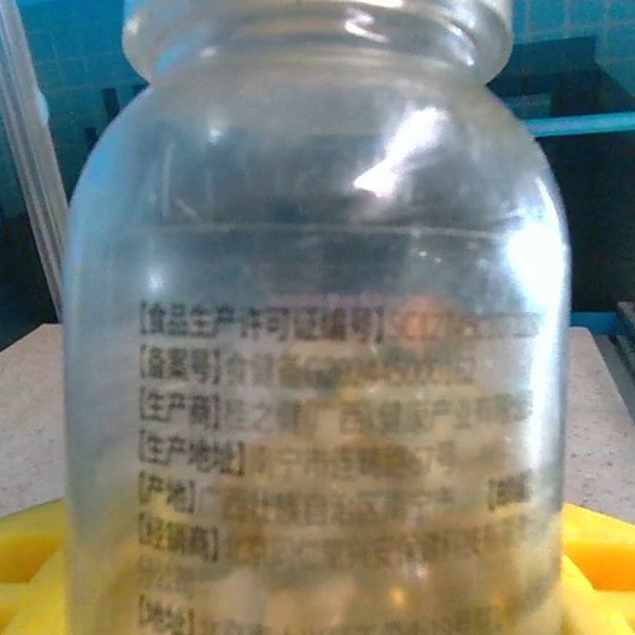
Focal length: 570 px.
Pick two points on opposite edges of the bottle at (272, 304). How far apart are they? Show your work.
Physical size ~ 5.3 cm
Opposite edges: (67, 304), (567, 304)
Size in pixels = 567 - 67 = 500 px
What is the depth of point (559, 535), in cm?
6.0
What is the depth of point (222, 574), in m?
0.050
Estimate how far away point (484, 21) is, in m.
0.062
